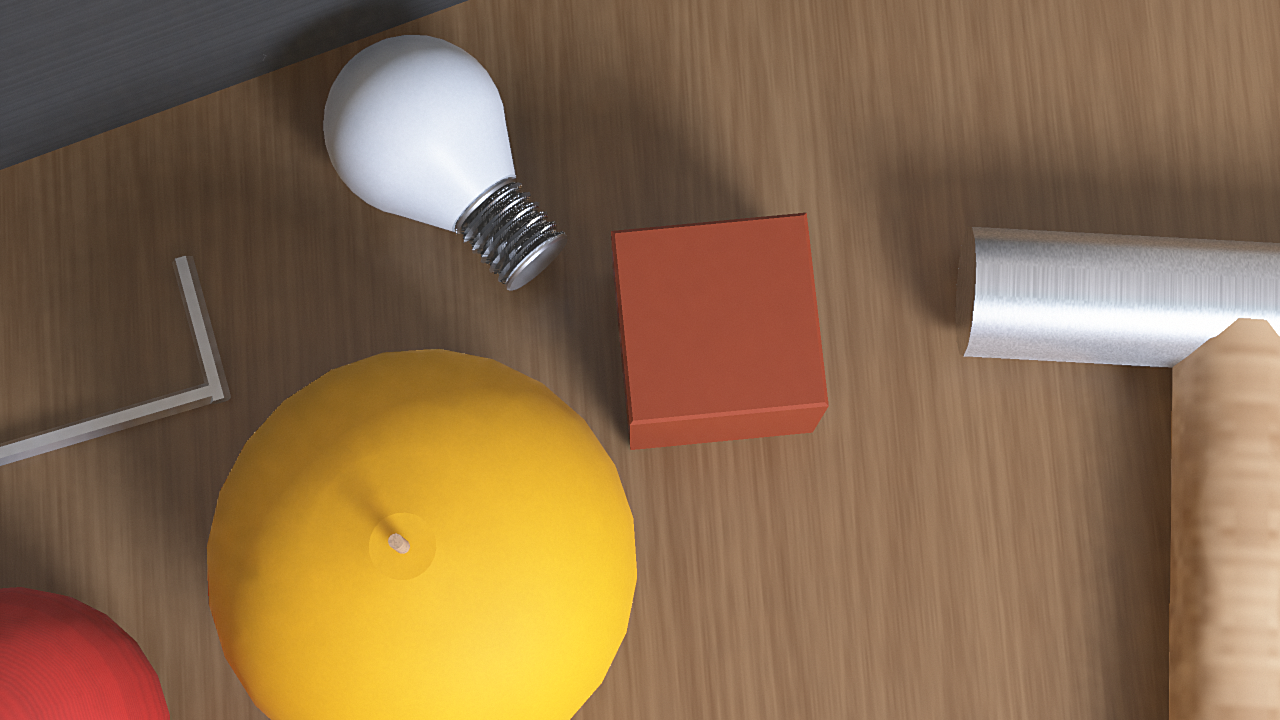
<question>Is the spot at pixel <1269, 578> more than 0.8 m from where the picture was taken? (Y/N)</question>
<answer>N.</answer>
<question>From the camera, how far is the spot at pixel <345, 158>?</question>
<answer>About 0.414 m.</answer>
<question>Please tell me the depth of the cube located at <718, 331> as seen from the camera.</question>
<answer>About 0.398 m.</answer>
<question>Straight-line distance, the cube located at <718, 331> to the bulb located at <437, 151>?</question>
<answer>About 0.066 m.</answer>
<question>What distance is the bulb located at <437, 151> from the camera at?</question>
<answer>About 0.409 m.</answer>
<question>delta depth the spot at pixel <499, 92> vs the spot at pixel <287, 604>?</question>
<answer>About 0.087 m.</answer>
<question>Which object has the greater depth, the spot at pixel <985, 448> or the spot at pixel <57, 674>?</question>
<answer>The spot at pixel <985, 448>.</answer>
